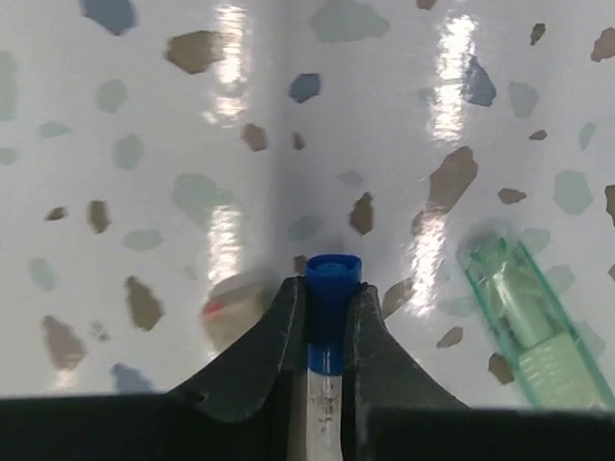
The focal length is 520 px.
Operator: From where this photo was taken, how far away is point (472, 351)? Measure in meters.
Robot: 0.175 m
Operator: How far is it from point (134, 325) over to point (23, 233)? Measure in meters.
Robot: 0.044 m
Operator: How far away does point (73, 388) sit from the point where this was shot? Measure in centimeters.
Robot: 18.5 cm
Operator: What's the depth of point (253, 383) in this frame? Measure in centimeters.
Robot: 7.9 cm
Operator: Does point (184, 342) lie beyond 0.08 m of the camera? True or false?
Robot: true
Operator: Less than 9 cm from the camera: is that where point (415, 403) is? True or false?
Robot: true
